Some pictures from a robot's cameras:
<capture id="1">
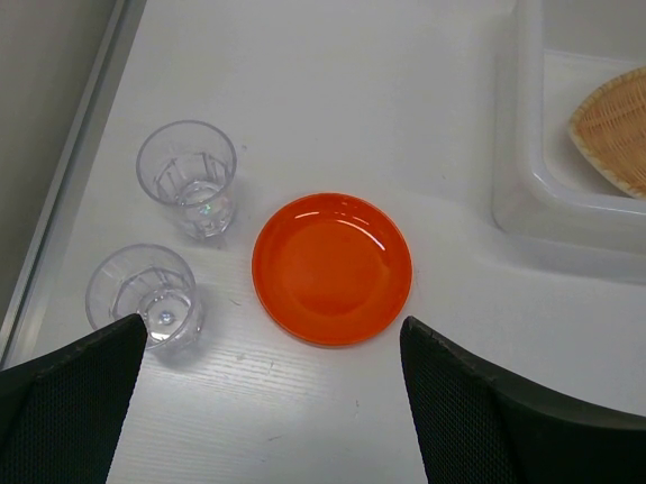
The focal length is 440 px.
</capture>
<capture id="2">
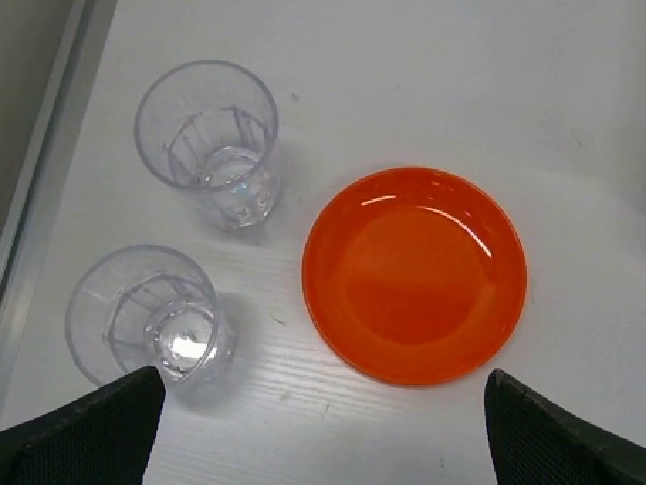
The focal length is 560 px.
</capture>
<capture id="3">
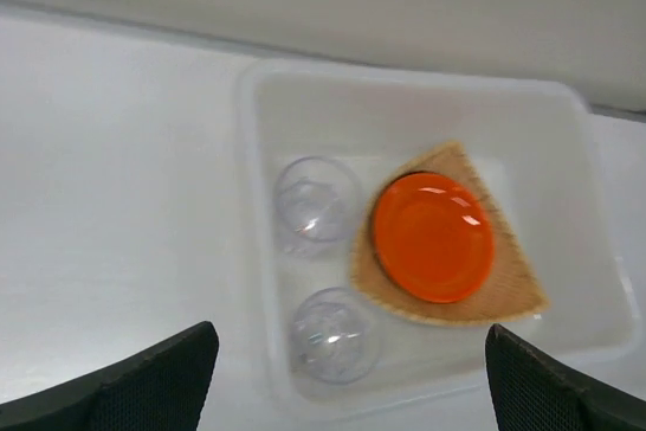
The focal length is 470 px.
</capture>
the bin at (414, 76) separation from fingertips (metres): 0.393
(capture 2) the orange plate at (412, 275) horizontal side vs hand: right
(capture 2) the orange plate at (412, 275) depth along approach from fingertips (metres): 0.185
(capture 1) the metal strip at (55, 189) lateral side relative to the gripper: left
